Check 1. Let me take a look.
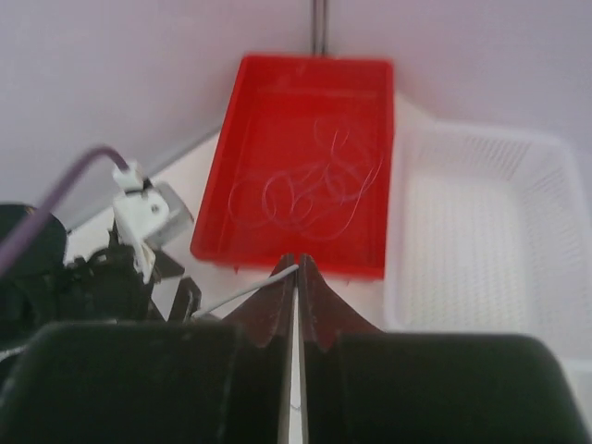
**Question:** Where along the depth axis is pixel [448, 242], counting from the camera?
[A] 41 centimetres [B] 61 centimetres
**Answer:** [B]

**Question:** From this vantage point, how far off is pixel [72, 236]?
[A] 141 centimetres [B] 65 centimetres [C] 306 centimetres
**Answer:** [B]

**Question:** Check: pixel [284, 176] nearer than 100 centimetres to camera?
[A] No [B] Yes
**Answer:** [B]

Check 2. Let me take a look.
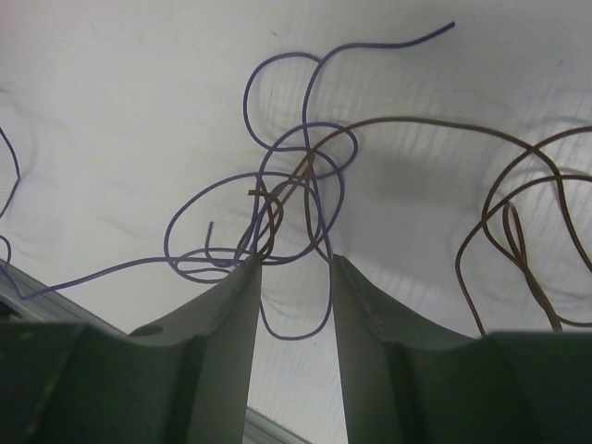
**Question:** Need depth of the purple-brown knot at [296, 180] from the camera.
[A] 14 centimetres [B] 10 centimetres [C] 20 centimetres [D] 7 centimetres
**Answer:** [C]

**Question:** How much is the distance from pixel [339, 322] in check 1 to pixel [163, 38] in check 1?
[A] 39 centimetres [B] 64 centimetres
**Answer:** [B]

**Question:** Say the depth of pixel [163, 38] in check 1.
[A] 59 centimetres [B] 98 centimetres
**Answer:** [A]

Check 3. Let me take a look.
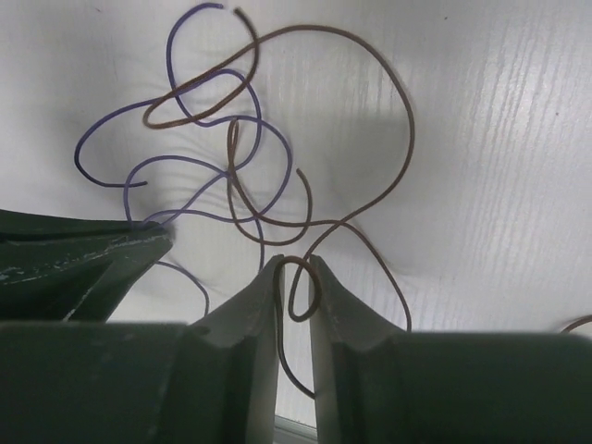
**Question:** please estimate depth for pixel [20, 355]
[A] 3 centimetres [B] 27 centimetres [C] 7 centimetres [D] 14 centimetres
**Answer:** [A]

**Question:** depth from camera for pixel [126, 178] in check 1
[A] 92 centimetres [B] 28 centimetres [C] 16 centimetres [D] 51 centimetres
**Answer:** [B]

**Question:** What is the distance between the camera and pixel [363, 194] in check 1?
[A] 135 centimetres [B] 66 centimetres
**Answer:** [B]

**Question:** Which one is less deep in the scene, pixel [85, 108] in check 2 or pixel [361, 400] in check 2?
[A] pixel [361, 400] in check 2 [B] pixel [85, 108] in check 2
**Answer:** [A]

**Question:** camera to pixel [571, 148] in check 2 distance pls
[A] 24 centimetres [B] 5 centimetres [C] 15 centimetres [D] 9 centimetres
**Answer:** [C]

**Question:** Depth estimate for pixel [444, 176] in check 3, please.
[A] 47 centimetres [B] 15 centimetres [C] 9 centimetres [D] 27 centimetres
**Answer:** [B]

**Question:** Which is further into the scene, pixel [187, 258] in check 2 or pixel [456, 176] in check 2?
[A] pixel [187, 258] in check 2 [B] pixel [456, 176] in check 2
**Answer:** [A]

